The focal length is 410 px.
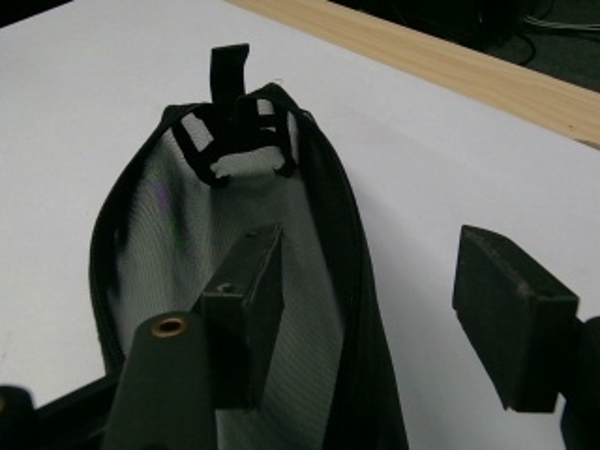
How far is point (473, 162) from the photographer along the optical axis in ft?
0.800

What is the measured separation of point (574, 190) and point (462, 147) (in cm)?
6.9

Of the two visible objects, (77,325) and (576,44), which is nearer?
(77,325)

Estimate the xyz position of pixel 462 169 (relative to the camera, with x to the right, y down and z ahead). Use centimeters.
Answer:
(9.9, -3.4, 24.1)

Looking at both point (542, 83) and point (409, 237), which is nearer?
point (409, 237)

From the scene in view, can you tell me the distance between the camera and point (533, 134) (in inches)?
9.95

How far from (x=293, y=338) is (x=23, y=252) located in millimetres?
168

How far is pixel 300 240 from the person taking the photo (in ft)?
0.719

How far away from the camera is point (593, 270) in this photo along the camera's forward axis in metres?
0.189

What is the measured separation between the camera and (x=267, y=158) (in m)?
0.256

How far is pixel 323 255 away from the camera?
0.215m

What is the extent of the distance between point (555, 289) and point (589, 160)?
0.217 metres

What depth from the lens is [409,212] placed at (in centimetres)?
22.6

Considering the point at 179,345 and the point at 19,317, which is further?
the point at 19,317

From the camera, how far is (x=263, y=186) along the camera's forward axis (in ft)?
0.810

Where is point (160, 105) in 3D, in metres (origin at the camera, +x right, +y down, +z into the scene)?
(-0.106, -0.091, 0.319)

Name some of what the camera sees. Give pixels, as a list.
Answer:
- pouch (212, 244)

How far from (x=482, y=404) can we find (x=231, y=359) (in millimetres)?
133
